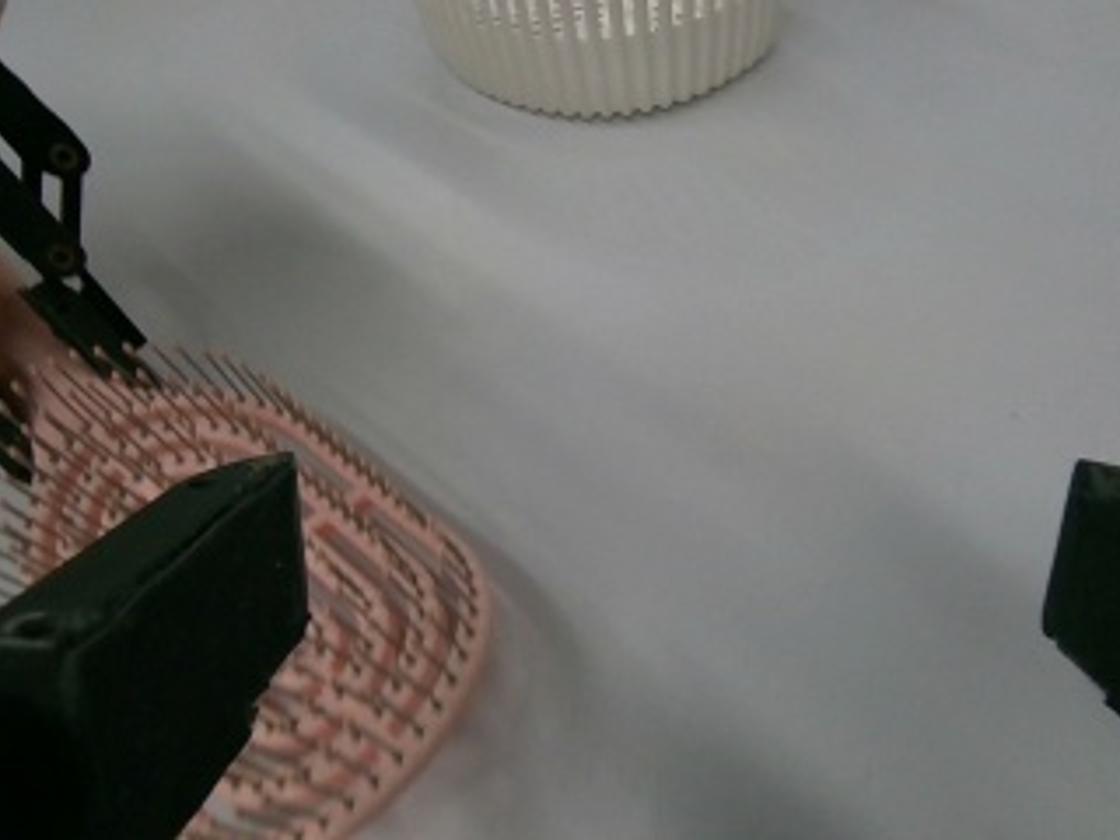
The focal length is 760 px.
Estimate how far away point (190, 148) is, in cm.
29.9
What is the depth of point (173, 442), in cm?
17.8
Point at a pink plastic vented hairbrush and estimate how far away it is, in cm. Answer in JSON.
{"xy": [138, 428], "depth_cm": 17.7}
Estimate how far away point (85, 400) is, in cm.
17.8
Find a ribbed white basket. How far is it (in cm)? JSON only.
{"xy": [565, 57], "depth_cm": 25.0}
